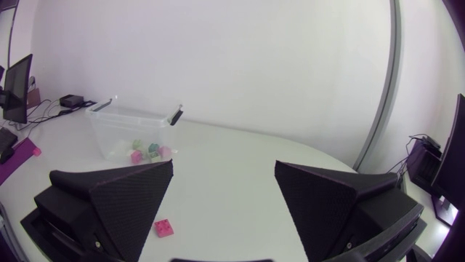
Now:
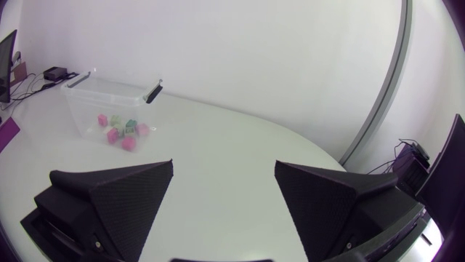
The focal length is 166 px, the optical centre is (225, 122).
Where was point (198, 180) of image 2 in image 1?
[221, 194]
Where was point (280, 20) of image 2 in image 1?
[282, 41]
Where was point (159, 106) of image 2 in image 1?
[181, 131]
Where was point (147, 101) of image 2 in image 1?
[171, 123]
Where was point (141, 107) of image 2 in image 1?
[165, 128]
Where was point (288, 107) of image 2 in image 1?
[298, 123]
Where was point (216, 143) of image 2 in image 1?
[235, 161]
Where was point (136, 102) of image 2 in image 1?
[161, 123]
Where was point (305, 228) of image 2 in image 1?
on the gripper
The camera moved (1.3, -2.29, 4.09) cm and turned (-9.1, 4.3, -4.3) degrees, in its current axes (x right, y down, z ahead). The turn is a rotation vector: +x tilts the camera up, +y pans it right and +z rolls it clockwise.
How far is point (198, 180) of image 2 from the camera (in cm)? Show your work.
Same point in image 1: (221, 194)
Lens distortion: too large to triangulate
Depth by eye ≈ 38.9 cm
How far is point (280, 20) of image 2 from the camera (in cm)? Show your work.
Same point in image 1: (282, 41)
Lens distortion: too large to triangulate
Depth by eye ≈ 53.6 cm
